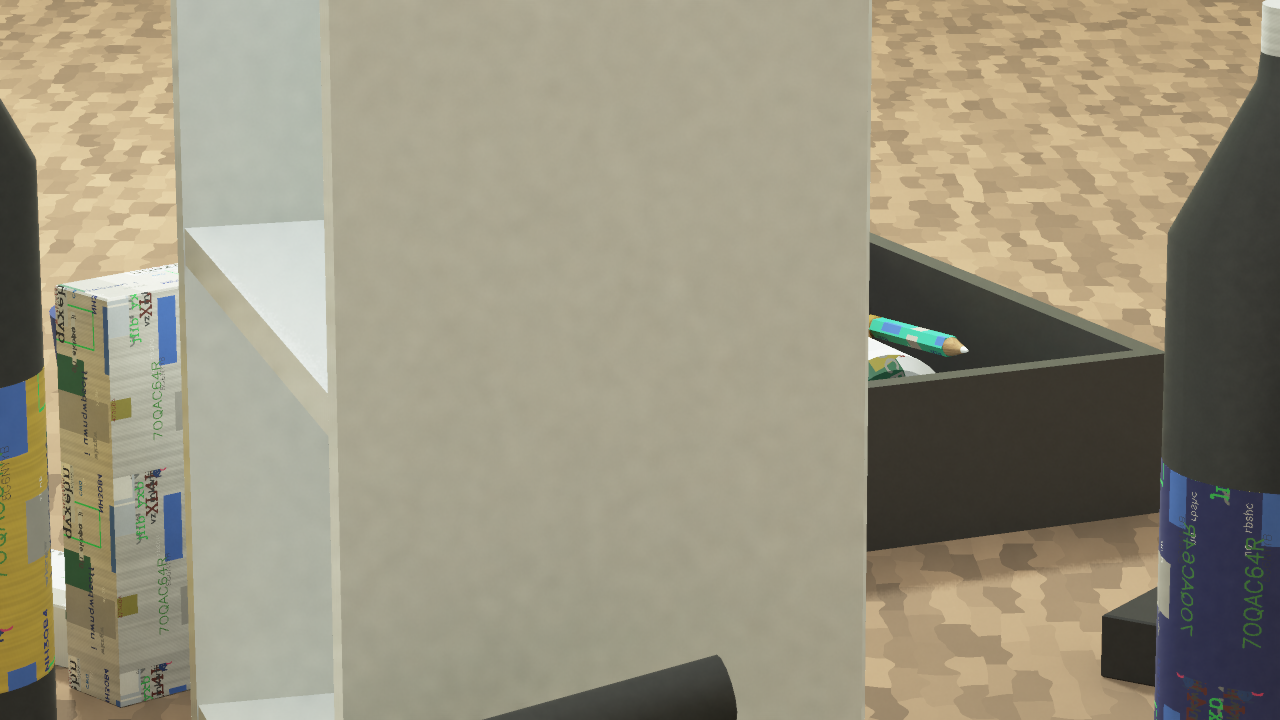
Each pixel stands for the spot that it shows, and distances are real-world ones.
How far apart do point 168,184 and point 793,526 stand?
1374 mm

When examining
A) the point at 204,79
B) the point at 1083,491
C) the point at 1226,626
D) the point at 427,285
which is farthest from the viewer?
the point at 1083,491

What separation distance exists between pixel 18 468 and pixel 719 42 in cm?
36.3

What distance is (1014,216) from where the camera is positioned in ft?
8.495

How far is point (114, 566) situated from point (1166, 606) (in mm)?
443

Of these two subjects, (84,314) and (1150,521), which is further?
(1150,521)

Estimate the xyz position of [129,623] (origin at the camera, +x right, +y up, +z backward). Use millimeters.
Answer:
(-201, -104, -1666)

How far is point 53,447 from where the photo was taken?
2.061 metres

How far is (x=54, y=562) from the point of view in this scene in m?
1.776

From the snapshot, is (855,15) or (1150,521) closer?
(855,15)

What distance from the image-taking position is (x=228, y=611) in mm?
1625

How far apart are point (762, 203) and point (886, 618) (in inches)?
18.51

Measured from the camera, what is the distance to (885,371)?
6.352 ft

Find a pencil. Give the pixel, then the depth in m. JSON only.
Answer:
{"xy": [915, 337], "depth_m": 2.031}

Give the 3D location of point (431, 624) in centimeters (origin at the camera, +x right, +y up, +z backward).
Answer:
(-6.6, -8.4, -134.9)

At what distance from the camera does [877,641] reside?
175.3 centimetres

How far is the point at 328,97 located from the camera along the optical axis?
1.304 meters

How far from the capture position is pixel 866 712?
1.664 meters
